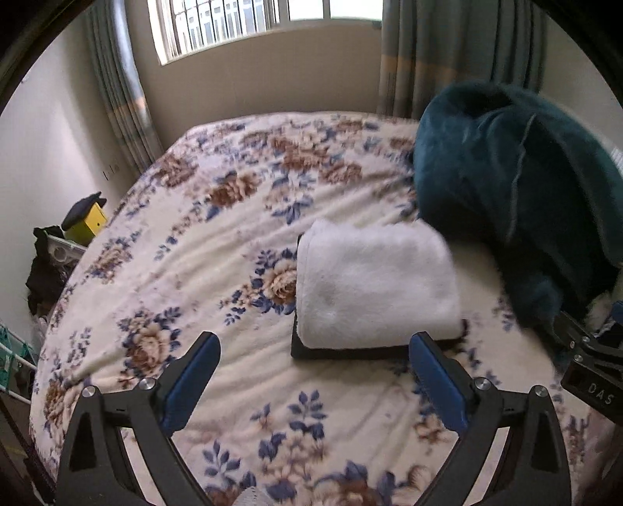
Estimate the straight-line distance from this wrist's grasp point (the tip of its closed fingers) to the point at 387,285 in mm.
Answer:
211

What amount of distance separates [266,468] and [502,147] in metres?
0.765

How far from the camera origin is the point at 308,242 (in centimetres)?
35.0

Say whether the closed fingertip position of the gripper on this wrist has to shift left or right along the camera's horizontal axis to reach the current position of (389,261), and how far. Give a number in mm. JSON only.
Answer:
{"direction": "right", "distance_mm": 110}

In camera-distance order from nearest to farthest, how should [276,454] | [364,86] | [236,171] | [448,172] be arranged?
[276,454] → [448,172] → [236,171] → [364,86]

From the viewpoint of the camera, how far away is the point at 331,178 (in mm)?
587

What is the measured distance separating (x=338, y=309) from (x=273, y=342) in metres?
0.126

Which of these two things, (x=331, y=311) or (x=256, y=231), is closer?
(x=331, y=311)

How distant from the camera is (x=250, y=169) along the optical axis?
2.112ft

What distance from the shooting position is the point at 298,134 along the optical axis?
2.471 ft

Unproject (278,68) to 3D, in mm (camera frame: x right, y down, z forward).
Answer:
(-172, -980, 881)

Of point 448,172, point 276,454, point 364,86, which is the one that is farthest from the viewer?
point 364,86

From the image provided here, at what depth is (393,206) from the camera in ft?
1.692

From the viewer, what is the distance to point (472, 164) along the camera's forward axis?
1.259ft

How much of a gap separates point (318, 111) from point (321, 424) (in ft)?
4.238

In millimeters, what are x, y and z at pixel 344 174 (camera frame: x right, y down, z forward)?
(81, -240, 595)

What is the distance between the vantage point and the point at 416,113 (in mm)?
895

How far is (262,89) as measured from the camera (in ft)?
3.220

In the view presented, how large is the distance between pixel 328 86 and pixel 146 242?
3.491ft

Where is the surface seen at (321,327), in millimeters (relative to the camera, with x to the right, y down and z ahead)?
(10, 78, 294)

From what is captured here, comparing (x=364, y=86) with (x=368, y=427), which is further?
(x=364, y=86)

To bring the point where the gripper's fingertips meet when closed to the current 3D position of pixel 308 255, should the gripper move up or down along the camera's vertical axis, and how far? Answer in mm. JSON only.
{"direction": "up", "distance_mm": 49}

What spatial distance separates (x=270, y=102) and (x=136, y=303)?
115.6 centimetres

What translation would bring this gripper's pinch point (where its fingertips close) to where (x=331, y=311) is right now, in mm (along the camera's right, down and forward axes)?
(23, 23, 167)

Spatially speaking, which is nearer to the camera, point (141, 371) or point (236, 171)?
point (141, 371)

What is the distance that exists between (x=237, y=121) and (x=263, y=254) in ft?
2.714

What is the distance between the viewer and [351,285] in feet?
1.022
